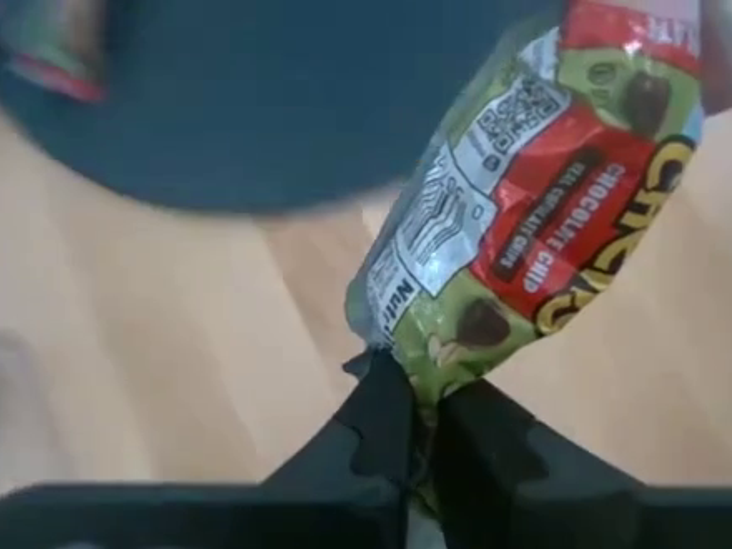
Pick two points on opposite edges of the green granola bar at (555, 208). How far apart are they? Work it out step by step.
True size: about 3.9 cm
Opposite edges: (437, 130), (626, 255)
Size in the image = sqrt((626 - 437)^2 + (255 - 130)^2) = 227 px
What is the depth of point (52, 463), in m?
0.252
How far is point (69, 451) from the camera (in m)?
0.253
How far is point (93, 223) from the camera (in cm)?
27.5
